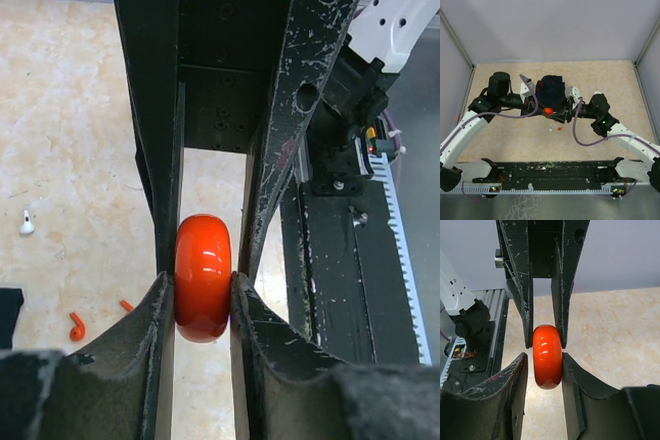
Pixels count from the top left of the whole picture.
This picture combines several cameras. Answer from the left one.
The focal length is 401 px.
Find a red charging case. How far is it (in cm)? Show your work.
Position in the image: (204, 268)
Edge pixels: (203, 214), (203, 342)
Apparent size = 342 - 214 = 128 px
Actual size: about 4.6 cm
Distance from the camera = focal length * actual size / apparent size = 401 * 4.6 / 128 = 14.4 cm
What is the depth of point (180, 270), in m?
0.13
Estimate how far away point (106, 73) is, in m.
0.59
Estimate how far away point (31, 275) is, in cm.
45.3
